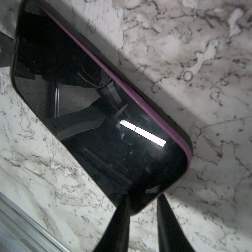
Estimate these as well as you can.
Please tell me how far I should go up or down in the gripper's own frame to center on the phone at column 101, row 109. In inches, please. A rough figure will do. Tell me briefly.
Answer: Jog 2 in up.
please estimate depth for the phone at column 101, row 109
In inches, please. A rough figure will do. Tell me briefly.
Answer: Roughly 4 in.
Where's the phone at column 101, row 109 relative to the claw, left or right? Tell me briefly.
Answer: Hmm, left.
